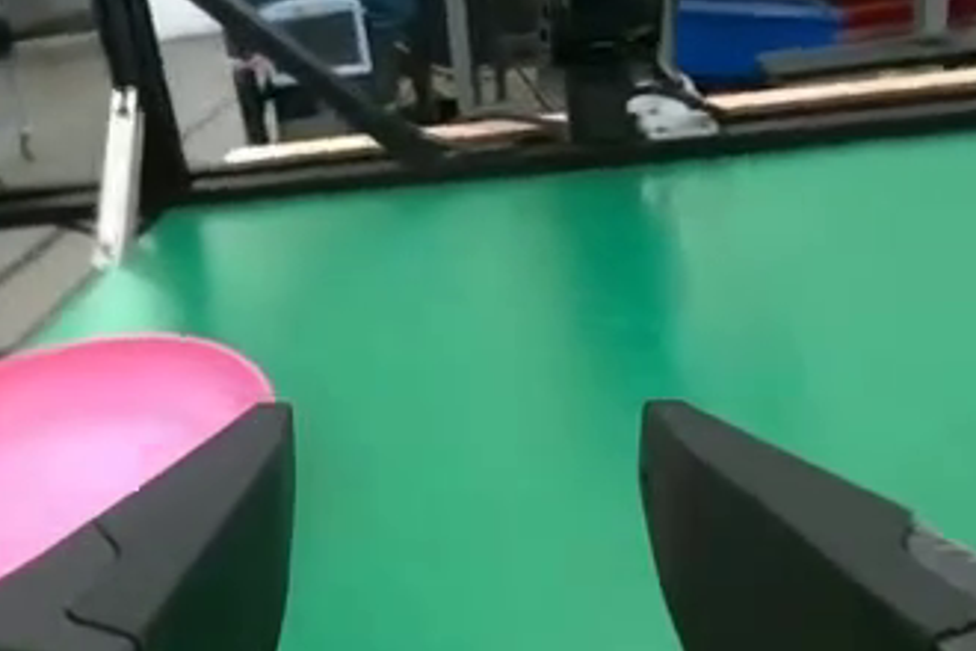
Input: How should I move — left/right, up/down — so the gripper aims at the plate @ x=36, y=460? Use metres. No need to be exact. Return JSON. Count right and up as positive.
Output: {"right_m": -0.17, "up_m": -0.18}
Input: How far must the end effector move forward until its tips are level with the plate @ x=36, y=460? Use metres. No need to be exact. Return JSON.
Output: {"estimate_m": 0.29}
